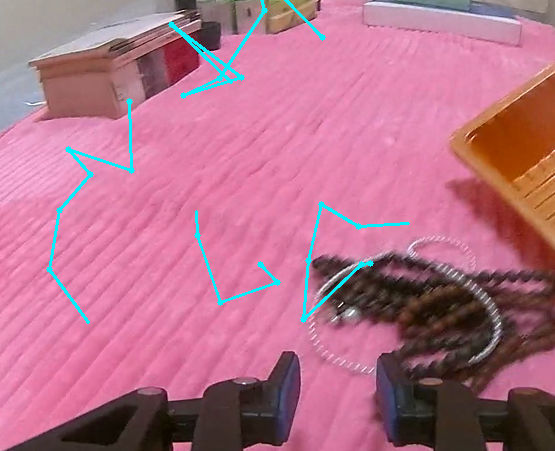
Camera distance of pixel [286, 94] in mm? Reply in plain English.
From the viewpoint of this photo, pixel [286, 94] is 525 mm away.
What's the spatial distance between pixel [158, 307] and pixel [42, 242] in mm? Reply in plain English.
As the crow flies, pixel [158, 307] to pixel [42, 242] is 145 mm.
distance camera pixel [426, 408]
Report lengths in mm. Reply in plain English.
Looking through the camera, pixel [426, 408] is about 90 mm away.
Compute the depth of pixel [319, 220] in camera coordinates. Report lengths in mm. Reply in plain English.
From the viewpoint of this photo, pixel [319, 220] is 307 mm away.
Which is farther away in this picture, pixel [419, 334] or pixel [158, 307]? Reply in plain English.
Ranking pixel [419, 334] and pixel [158, 307] by depth, the farther comes out as pixel [158, 307].
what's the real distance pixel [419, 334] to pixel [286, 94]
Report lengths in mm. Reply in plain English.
Straight-line distance, pixel [419, 334] to pixel [286, 94]: 386 mm.
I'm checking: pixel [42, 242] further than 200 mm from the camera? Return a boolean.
true
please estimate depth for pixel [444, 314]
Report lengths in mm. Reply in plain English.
Pixel [444, 314] is at a depth of 216 mm.
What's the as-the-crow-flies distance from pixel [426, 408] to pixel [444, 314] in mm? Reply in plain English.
Going straight from pixel [426, 408] to pixel [444, 314] covers 138 mm.
